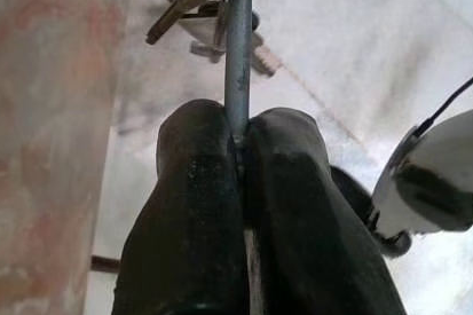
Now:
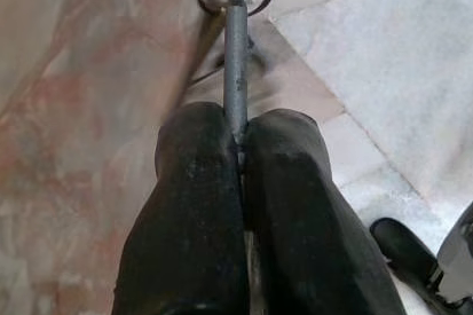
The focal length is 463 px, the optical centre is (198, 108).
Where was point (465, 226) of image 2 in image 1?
[393, 168]
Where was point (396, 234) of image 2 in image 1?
[336, 180]
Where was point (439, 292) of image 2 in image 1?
[377, 230]
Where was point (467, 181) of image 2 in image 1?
[399, 122]
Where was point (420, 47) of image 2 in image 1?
out of view
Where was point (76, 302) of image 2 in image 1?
[8, 294]
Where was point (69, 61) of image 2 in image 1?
out of view
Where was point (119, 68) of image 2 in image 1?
[25, 45]
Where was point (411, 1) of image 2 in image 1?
out of view
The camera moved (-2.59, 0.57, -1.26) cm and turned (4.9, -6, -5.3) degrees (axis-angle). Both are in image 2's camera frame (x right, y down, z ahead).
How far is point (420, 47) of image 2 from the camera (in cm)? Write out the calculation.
Match in image 1: out of view, so can't triangulate
Depth by eye: about 85.6 cm
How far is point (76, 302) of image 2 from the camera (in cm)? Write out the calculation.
Match in image 1: (8, 294)
Lens distortion: small
Corrected for the turn = (8, 294) rotated by (-4.9, 6, 5.3) degrees = (39, 317)
Shift in x = 39 - 76 = -37 px
Pixels from centre = 39 - 198 = -159 px
Depth = (focal length * move right - pixels from centre * move ahead) / shift = (463 * (-2.59) - (-159) * (-1.26)) / (-37) = (-1199.17 - 200.34) / (-37) = -1399.51 / (-37) = 37.8 cm
